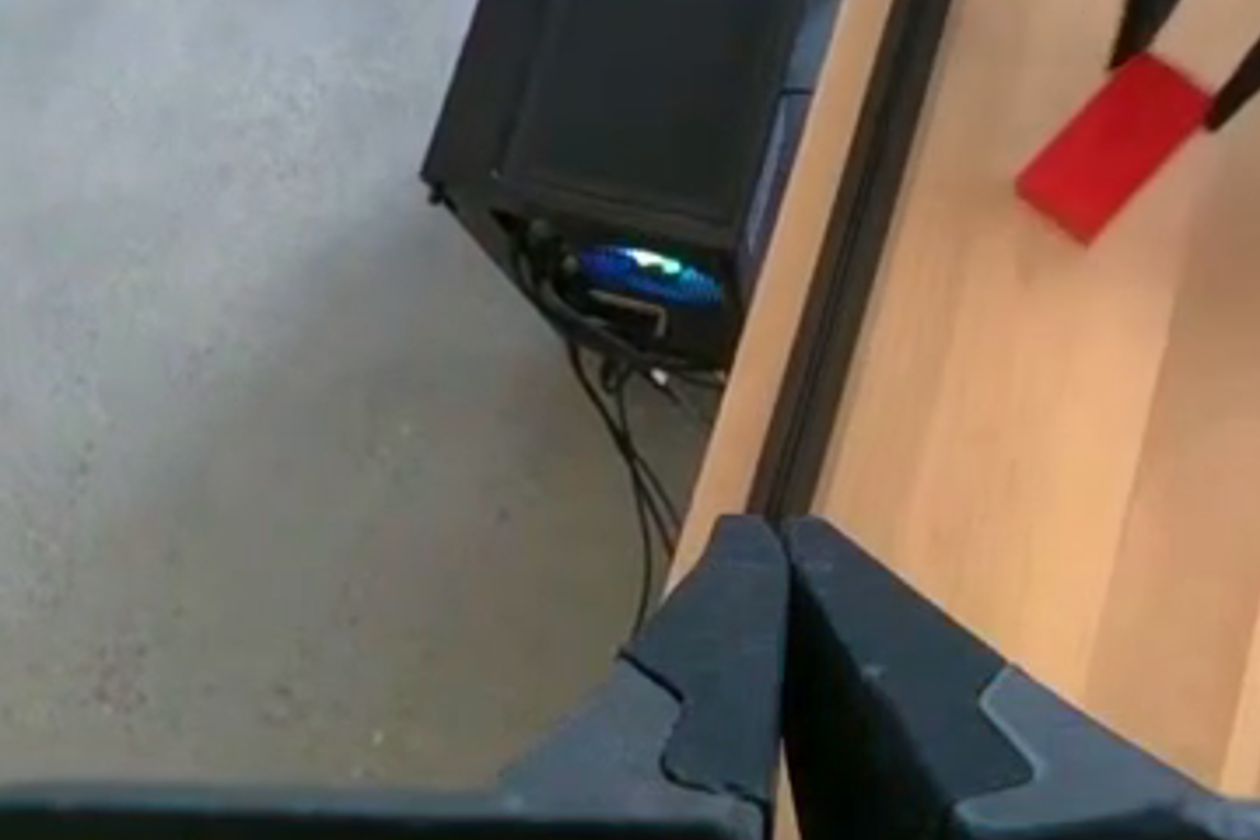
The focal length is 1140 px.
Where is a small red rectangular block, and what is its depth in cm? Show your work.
Position in the image: (1135, 120)
Opposite edges: (1047, 215), (1182, 73)
Span in the image = sqrt((1182 - 1047)^2 + (215 - 73)^2) = 196 px
True span ≈ 6.0 cm
Depth = focal length * true span / span in the image = 1140 * 6.0 / 196 = 34.9 cm
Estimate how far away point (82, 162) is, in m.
1.360
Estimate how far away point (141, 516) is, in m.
1.260
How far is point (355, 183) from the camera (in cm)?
131.8
